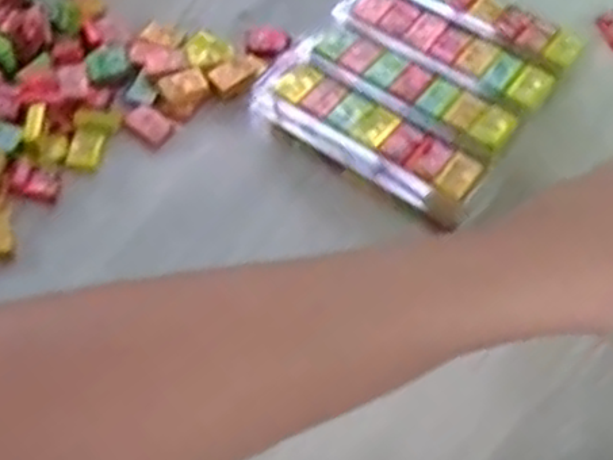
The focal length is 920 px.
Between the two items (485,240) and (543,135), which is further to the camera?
(543,135)

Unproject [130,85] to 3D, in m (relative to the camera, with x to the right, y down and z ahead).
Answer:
(-0.105, -0.086, 0.545)

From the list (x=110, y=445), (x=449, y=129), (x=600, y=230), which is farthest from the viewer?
(x=449, y=129)

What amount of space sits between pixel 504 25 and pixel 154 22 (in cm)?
21.6

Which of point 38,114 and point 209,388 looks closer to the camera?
point 209,388

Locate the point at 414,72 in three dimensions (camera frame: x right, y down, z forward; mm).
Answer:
(61, -89, 519)

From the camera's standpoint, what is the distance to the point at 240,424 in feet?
1.131

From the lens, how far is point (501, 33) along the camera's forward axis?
0.535 m

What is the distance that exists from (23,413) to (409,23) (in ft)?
1.083

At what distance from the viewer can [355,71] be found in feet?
1.701

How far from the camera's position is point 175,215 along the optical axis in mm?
506

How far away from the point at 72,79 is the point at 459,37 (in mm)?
228

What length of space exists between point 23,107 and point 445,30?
24.6cm

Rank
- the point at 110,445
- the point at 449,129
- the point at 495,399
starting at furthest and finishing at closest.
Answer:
1. the point at 449,129
2. the point at 495,399
3. the point at 110,445

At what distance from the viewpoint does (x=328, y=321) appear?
34.1 cm

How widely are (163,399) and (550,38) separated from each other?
1.081ft

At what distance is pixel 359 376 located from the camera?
1.158 feet

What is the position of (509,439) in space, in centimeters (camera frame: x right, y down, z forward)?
(9.5, 9.7, 42.9)

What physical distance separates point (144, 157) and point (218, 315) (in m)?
0.216

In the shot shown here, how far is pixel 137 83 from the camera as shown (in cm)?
54.5

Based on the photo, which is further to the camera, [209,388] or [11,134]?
[11,134]

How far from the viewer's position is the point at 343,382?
0.351 metres

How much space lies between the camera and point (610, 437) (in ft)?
1.417
